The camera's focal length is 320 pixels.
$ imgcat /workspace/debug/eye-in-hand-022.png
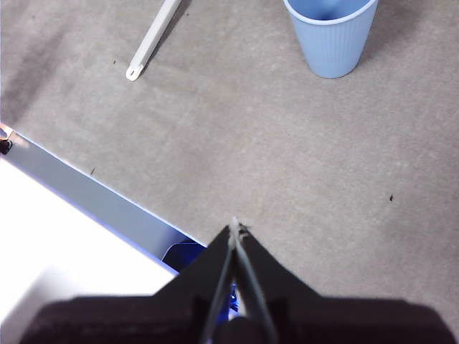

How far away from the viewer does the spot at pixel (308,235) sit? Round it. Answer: 13 inches
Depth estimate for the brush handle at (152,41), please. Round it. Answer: 18 inches
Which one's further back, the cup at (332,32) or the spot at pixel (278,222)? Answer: the spot at pixel (278,222)
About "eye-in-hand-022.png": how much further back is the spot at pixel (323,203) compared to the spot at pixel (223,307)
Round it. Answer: 9 inches
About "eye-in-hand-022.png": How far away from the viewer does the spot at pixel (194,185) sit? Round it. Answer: 15 inches
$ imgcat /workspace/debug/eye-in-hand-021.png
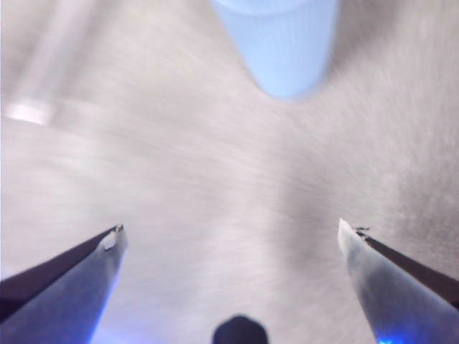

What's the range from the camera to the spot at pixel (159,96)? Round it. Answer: 12 inches
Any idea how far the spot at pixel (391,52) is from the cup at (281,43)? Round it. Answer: 5 inches
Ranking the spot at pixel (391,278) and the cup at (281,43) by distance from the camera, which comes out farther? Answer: the cup at (281,43)
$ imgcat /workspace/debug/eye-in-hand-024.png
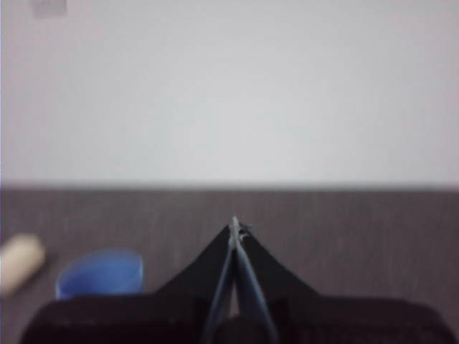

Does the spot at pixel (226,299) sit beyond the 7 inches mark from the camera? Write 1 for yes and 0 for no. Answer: 0
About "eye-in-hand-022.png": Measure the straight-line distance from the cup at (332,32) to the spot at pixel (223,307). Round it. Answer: 10 inches
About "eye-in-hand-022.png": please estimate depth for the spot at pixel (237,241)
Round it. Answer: 4 inches
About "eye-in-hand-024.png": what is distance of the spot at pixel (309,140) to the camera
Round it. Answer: 31 inches
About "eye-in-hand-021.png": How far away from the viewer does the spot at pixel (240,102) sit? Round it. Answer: 11 inches
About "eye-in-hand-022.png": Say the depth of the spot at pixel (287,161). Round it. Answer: 14 inches
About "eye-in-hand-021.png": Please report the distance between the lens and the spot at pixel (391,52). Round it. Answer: 10 inches
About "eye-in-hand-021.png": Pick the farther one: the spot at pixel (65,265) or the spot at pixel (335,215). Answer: the spot at pixel (335,215)
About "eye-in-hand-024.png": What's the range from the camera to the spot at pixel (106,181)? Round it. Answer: 34 inches
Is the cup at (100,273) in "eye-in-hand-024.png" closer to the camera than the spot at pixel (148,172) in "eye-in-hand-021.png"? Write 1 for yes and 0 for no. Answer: 0
